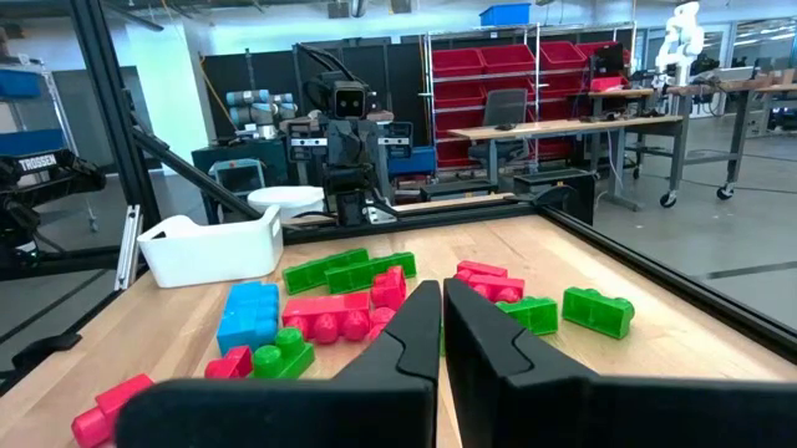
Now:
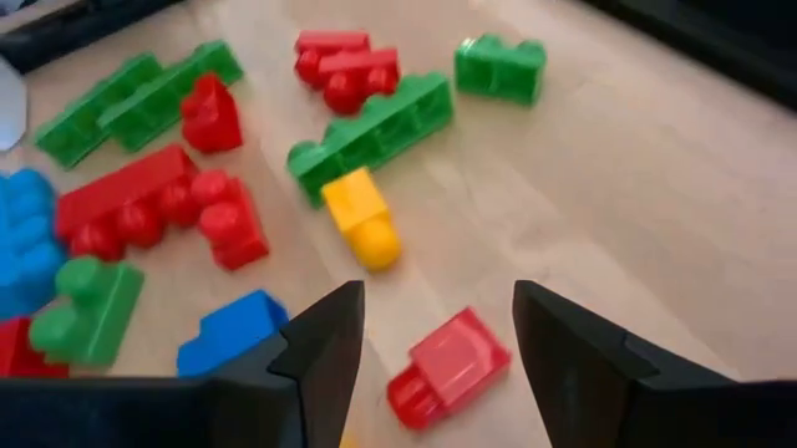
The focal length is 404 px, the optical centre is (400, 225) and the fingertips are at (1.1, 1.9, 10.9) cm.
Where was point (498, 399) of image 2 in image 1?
out of view
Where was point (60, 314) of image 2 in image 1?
[273, 350]
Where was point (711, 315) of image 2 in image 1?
out of view
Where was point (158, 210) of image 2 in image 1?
[341, 325]
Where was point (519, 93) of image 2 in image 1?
[610, 328]
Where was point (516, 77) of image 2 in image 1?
[608, 316]
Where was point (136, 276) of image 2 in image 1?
[313, 354]
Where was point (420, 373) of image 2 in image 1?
out of view
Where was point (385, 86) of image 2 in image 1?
[511, 298]
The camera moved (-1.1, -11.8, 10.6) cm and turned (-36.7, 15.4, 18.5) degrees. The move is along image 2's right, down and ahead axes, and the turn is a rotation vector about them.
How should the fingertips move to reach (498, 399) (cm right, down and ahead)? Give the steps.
Same point in image 1: out of view, so can't triangulate
Estimated depth ≈ 19.8 cm
Right of the camera = (x - centre x) · depth / focal length = (498 - 400) · 19.8 / 404 = 4.8 cm
Down from the camera = (y - centre y) · depth / focal length = (399 - 225) · 19.8 / 404 = 8.5 cm
From the fingertips = (right, down, depth) - fingertips = (4.8, 8.5, 19.8) - (1.1, 1.9, 10.9) = (3.7, 6.6, 8.9) cm
Between the fingers? no
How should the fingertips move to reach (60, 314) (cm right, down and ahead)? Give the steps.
Same point in image 1: (273, 350)
Lens distortion: small
With the camera's turn undone = (273, 350) rotated by (36.7, -15.4, -18.5) degrees = (151, 143)
Shift in y = 143 - 314 = -171 px
Pixels from centre = 143 - 225 = -82 px
Depth = (focal length · move down - pixels from centre · move ahead) / shift = (404 · (-11.8) - (-82) · 10.6) / (-171) = (-4767.2 - (-869.2)) / (-171) = -3898 / (-171) = 22.8 cm
Right of the camera ≈ -19.4 cm
Down from the camera ≈ 5.1 cm
From the fingertips = (right, down, depth) - fingertips = (-19.4, 5.1, 22.8) - (1.1, 1.9, 10.9) = (-20.5, 3.2, 11.9) cm
Between the fingers? no
